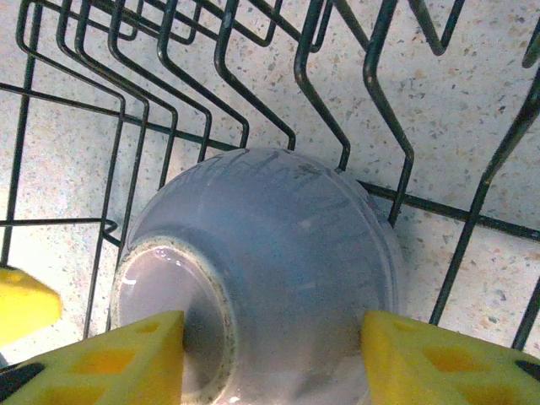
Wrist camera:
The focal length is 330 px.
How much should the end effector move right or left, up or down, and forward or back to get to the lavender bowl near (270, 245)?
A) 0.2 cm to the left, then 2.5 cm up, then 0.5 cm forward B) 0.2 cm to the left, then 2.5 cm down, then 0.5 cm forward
A
